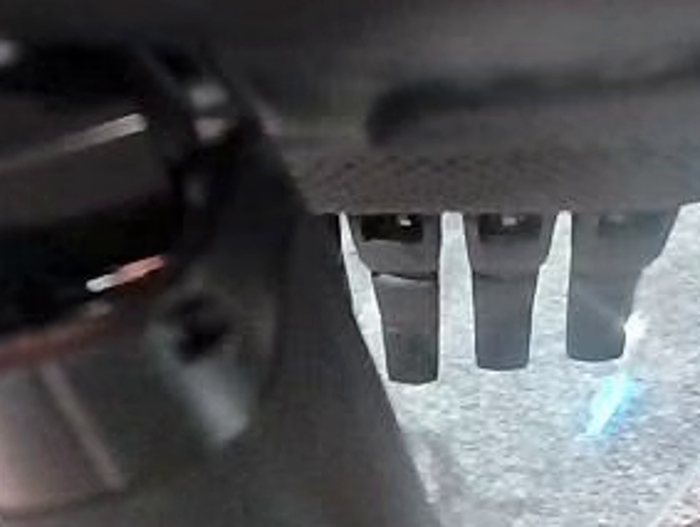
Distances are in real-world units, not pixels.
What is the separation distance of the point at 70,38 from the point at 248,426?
0.100 feet

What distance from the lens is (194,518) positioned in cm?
6.1

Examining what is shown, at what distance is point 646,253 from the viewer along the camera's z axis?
118 millimetres

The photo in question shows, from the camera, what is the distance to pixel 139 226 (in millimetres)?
64

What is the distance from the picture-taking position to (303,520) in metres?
0.065

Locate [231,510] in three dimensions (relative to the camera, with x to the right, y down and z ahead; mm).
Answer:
(-10, 21, 62)

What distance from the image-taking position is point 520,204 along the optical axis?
0.267 ft

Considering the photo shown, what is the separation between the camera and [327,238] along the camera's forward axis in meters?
0.072

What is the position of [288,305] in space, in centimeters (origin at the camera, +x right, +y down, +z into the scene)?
(-0.5, 0.4, 6.4)

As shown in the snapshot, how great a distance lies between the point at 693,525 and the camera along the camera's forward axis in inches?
21.65

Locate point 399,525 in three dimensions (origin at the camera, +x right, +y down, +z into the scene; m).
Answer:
(0.005, 0.027, 0.073)

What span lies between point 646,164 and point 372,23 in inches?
1.20

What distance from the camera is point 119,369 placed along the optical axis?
57mm

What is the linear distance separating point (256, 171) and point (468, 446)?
612 mm

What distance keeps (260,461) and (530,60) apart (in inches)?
1.48

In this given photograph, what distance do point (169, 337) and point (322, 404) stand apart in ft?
0.052

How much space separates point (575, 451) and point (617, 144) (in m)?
0.583

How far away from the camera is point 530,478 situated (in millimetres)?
613
